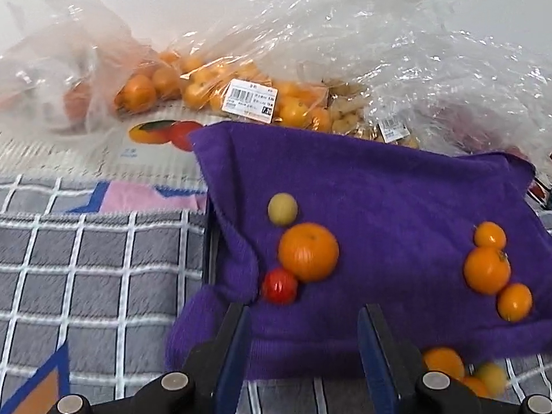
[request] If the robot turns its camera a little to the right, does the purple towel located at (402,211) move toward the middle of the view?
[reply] yes
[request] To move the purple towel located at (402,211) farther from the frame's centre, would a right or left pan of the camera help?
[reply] left
